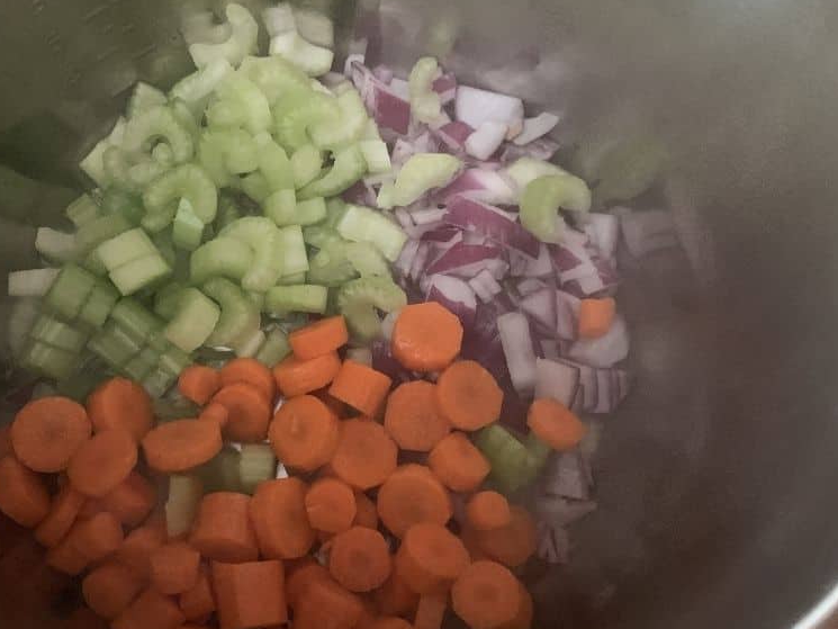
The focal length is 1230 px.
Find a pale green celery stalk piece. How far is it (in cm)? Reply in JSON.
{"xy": [421, 178], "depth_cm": 36.6}
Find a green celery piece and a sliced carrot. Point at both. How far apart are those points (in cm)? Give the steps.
Green celery piece: at (550, 204), depth ≈ 36.2 cm
Sliced carrot: at (281, 519), depth ≈ 32.2 cm
Gap in the image plane ≈ 11.6 cm
Depth gap = 36.2 − 32.2 = 4.0 cm
Distance = √(gap in the image plane² + depth gap²) = √(11.6² + 4.0²) = 12.3 cm
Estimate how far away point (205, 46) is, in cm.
37.0
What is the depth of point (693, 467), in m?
0.322
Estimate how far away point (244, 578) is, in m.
0.308
